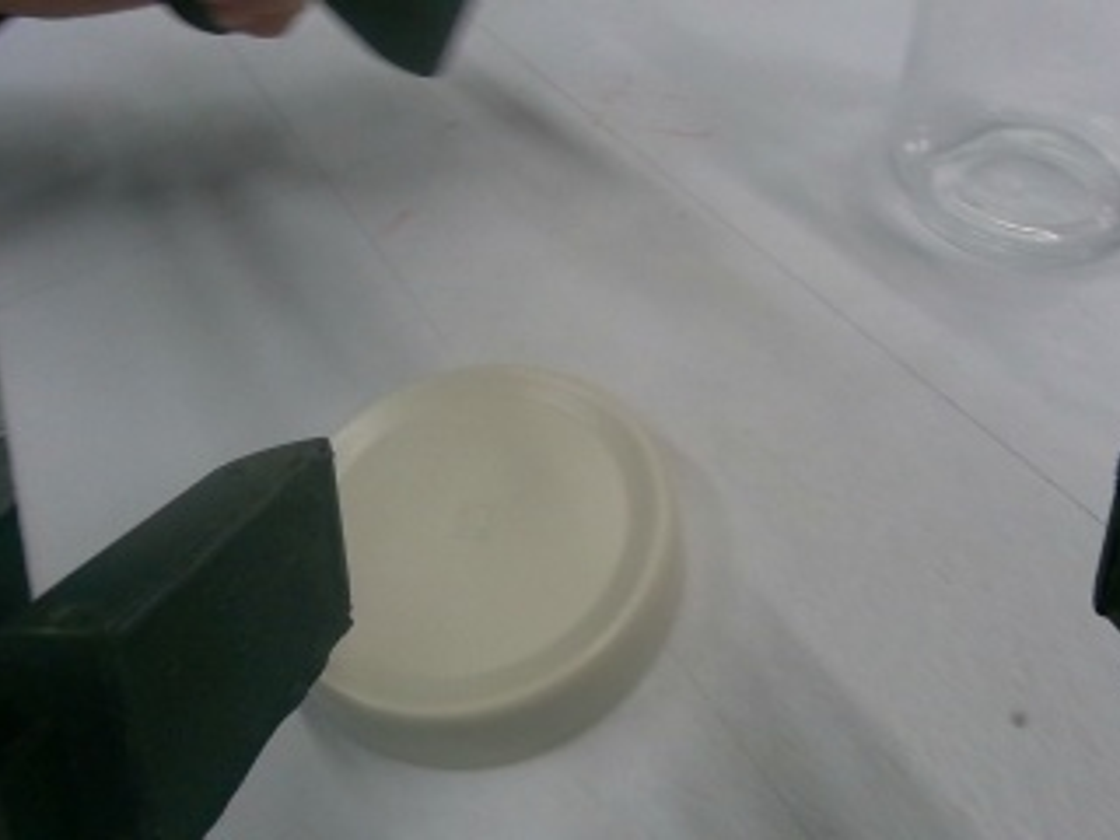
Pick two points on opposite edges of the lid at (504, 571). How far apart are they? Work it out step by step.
True size ≈ 8.2 cm
Edges: (496, 763), (513, 368)
Size in the image = √((513 - 496)² + (763 - 368)²) = 395 px
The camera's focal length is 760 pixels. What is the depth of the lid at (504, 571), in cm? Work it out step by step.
Depth = focal length · true size / size in the image = 760 · 8.2 / 395 = 15.8 cm
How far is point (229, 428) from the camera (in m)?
0.194
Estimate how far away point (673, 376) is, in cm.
19.7
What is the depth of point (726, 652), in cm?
15.1
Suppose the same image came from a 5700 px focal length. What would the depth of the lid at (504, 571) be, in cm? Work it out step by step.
Depth = focal length · true size / size in the image = 5700 · 8.2 / 395 = 118.3 cm
